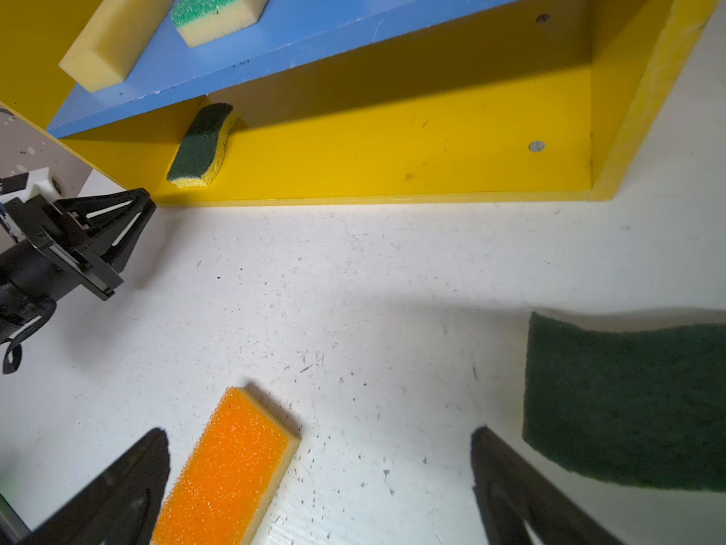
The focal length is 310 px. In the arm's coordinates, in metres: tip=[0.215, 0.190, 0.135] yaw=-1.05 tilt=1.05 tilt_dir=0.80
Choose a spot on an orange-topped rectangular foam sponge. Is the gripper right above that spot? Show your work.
Orange-topped rectangular foam sponge: pixel (217, 504)
Going straight down, the gripper lands at: (405, 447)
Gap right in the image ≈ -0.130 m
Gap up in the image ≈ -0.030 m
Image right, in the arm's axes = (cos(yaw), sin(yaw)) = (cos(-1.05), sin(-1.05)) = (0.498, -0.867)
Image up, in the arm's axes = (-sin(yaw), cos(yaw)) = (0.867, 0.498)
Move = gap right × image right + gap up × image up = -0.130 × (0.498, -0.867) + (-0.030) × (0.867, 0.498) = (-0.091, 0.098) m
New position = tip + move = (0.215, 0.190) + (-0.091, 0.098) = (0.124, 0.288) m
Length of the move = √((-0.091)² + 0.098²) = 0.134 m
Lined up (within 0.02 m)? 0.134 ≥ 0.02, so no
